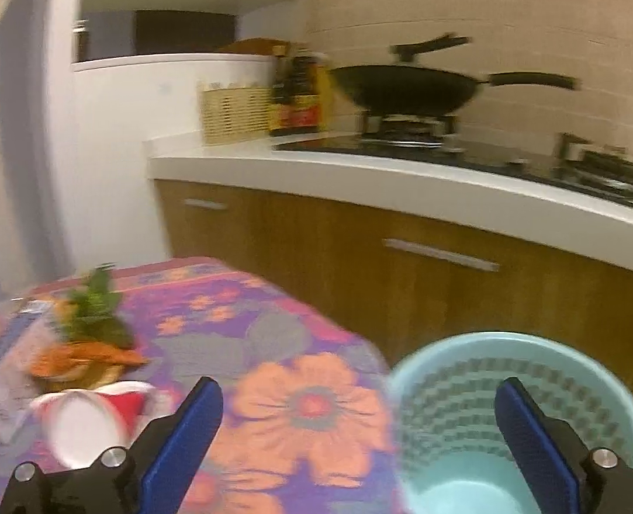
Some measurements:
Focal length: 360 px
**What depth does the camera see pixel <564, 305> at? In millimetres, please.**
I'd say 343mm.

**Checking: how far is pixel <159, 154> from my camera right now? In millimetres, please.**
That's 791mm.

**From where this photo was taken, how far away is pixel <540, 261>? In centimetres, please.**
It's 34.8cm away.

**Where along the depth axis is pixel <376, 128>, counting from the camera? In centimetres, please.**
71.1cm, roughly.

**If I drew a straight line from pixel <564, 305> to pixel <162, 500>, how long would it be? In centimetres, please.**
About 42.7cm, straight-line.

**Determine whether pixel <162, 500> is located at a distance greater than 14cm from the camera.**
no

